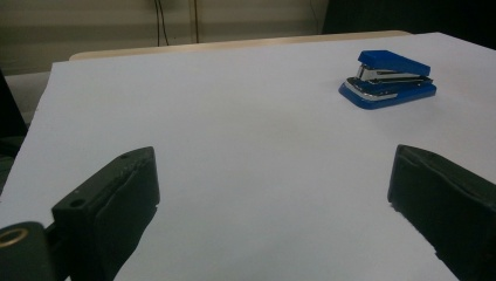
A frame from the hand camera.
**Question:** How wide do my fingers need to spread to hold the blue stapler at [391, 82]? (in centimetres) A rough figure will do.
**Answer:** ~7 cm

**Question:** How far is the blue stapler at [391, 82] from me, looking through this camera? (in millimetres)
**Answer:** ~317 mm

